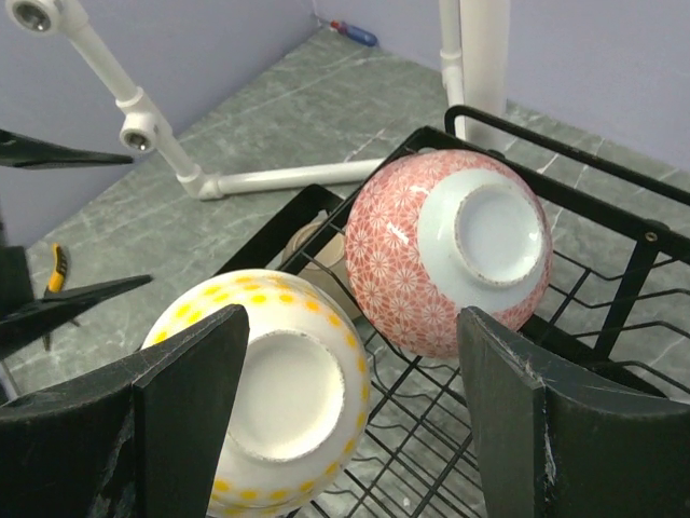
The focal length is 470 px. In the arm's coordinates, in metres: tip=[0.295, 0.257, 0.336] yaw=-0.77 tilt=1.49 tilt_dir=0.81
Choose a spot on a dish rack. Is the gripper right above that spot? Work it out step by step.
Dish rack: at (410, 477)
Spot straight below the gripper: (434, 488)
Offset right in the picture ≈ -0.022 m
Offset up in the picture ≈ 0.010 m
Picture right, in the arm's axes = (cos(yaw), sin(yaw)) = (cos(-0.77), sin(-0.77)) = (0.718, -0.696)
Picture up, in the arm's axes = (-sin(yaw), cos(yaw)) = (0.696, 0.718)
Move = offset right × picture right + offset up × picture up = -0.022 × (0.718, -0.696) + 0.010 × (0.696, 0.718) = (-0.009, 0.022) m
Goal = tip + move = (0.295, 0.257) + (-0.009, 0.022) = (0.286, 0.279) m
Distance to move = √((-0.009)² + 0.022²) = 0.024 m
Lined up (within 0.02 m)? 0.024 ≥ 0.02, so no
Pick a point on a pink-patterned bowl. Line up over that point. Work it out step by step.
Pink-patterned bowl: at (447, 236)
Spot straight below the gripper: (434, 488)
Offset right in the picture ≈ 0.033 m
Offset up in the picture ≈ 0.056 m
Picture right, in the arm's axes = (cos(yaw), sin(yaw)) = (cos(-0.77), sin(-0.77)) = (0.718, -0.696)
Picture up, in the arm's axes = (-sin(yaw), cos(yaw)) = (0.696, 0.718)
Move = offset right × picture right + offset up × picture up = 0.033 × (0.718, -0.696) + 0.056 × (0.696, 0.718) = (0.063, 0.017) m
Goal = tip + move = (0.295, 0.257) + (0.063, 0.017) = (0.358, 0.274) m
Distance to move = √(0.063² + 0.017²) = 0.065 m
Lined up already (within 0.02 m)? 0.065 ≥ 0.02, so no
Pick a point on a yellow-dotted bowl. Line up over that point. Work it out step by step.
Yellow-dotted bowl: at (299, 414)
Spot straight below the gripper: (434, 488)
Offset right in the picture ≈ -0.035 m
Offset up in the picture ≈ -0.013 m, after correcting for the viewing angle (in raw pixels, the point is above the landing spot)
Picture right, in the arm's axes = (cos(yaw), sin(yaw)) = (cos(-0.77), sin(-0.77)) = (0.718, -0.696)
Picture up, in the arm's axes = (-sin(yaw), cos(yaw)) = (0.696, 0.718)
Move = offset right × picture right + offset up × picture up = -0.035 × (0.718, -0.696) + (-0.013) × (0.696, 0.718) = (-0.034, 0.015) m
Goal = tip + move = (0.295, 0.257) + (-0.034, 0.015) = (0.261, 0.272) m
Distance to move = √((-0.034)² + 0.015²) = 0.037 m
Lined up already (within 0.02 m)? 0.037 ≥ 0.02, so no
